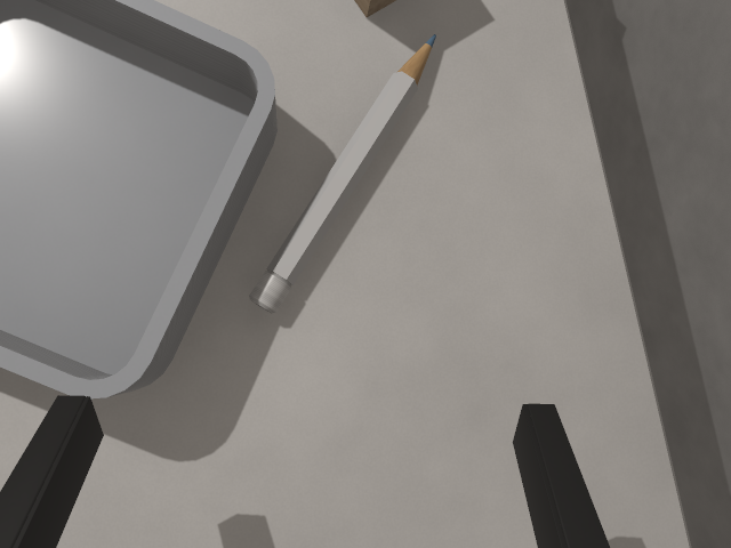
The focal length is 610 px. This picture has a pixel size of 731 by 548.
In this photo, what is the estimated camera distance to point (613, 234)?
8.64 inches

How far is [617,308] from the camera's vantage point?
0.22 metres

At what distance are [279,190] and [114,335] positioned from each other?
0.07m

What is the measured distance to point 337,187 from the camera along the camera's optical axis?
7.86 inches

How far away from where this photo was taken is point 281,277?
0.19 m

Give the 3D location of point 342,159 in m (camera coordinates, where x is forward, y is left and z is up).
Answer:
(0.203, 0.008, 0.038)

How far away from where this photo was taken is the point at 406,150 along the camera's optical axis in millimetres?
214

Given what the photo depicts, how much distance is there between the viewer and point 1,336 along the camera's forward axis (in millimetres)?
177

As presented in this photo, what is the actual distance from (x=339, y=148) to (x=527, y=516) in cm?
13.9

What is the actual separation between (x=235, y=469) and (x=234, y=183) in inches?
3.55

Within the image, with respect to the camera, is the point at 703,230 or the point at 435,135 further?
the point at 703,230

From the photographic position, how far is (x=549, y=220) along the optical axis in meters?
0.22

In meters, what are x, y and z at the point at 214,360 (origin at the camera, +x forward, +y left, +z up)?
(0.197, 0.049, -0.028)

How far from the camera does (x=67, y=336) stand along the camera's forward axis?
19.0cm

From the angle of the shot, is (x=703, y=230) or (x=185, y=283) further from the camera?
(x=703, y=230)

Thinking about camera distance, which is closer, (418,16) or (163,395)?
(163,395)

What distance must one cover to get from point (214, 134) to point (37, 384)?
0.10 m

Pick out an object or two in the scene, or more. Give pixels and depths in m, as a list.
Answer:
- tray (118,183): 0.198 m
